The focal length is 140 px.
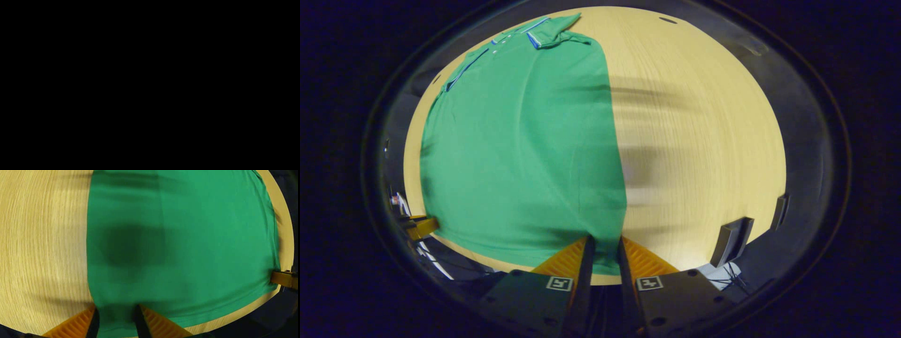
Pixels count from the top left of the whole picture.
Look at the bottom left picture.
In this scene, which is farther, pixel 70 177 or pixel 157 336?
pixel 70 177

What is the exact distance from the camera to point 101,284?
125 millimetres

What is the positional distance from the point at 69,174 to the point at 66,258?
0.112m

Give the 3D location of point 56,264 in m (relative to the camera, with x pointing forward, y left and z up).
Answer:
(0.112, 0.092, -0.012)

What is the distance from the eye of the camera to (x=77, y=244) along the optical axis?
117mm

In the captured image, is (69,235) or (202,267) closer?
(69,235)

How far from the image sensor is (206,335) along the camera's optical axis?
7.0 centimetres

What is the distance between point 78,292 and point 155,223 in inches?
4.50

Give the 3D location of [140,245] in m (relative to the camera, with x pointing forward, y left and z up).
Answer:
(0.132, 0.008, 0.009)

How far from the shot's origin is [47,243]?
10.8cm

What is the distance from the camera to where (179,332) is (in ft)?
0.284

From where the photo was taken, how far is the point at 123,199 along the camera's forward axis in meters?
0.125

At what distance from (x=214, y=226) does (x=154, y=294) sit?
11.6 cm

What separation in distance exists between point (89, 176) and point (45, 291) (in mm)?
156

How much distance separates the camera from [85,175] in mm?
114

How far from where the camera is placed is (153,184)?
132 mm

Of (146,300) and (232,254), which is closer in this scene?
(146,300)
